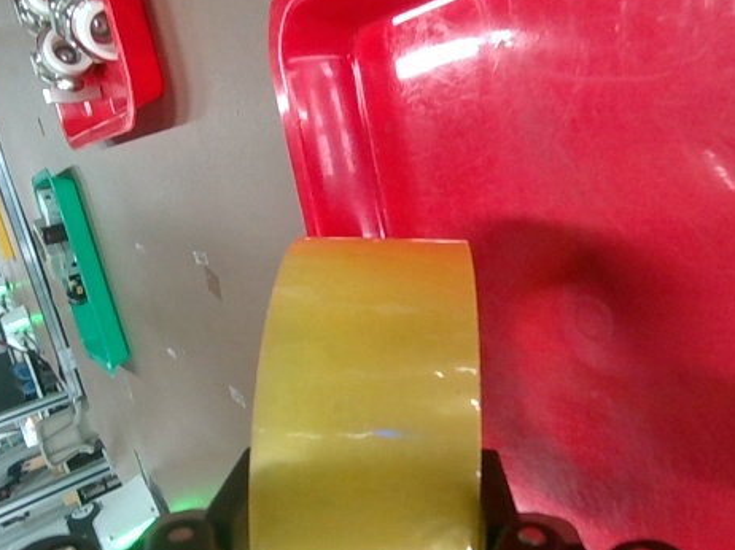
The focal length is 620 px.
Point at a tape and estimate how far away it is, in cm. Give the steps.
Position in the image: (366, 417)
Edges: (252, 437), (481, 437)
Size in the image = 481 - 252 = 229 px
Real size ≈ 4.9 cm
Depth = focal length · real size / size in the image = 620 · 4.9 / 229 = 13.3 cm
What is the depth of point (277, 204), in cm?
37.0
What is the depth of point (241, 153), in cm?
39.1
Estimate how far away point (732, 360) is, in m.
0.17
